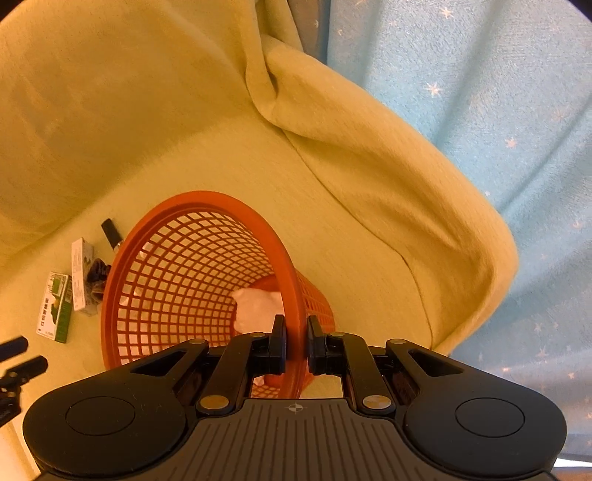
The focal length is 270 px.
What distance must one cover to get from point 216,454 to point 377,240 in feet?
1.350

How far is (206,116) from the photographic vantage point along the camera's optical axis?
0.466 m

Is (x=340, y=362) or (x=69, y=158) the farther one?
(x=69, y=158)

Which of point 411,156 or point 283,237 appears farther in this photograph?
point 283,237

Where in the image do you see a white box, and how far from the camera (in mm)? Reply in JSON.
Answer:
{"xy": [81, 274], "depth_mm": 321}

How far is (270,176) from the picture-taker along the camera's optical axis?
1.508ft

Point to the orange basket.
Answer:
[192,202]

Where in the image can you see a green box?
(55, 307)

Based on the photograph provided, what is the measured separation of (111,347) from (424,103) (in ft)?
1.656

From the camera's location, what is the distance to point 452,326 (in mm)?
342

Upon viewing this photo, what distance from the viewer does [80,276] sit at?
12.59 inches

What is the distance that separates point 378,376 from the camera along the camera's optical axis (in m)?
0.067

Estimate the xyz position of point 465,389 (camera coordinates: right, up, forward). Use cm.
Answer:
(4.3, -3.4, 5.4)

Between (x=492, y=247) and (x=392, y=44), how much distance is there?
34.1cm

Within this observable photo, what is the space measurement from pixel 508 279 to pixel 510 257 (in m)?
0.033

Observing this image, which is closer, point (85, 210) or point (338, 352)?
point (338, 352)

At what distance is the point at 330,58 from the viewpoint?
1.413ft

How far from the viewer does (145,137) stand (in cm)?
42.3

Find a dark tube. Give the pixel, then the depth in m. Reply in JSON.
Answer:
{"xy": [112, 233], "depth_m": 0.380}

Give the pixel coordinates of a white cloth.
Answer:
(259, 307)

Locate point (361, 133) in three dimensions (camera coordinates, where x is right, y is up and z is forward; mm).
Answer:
(89, 162, 332)

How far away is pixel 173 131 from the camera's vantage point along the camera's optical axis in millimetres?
451
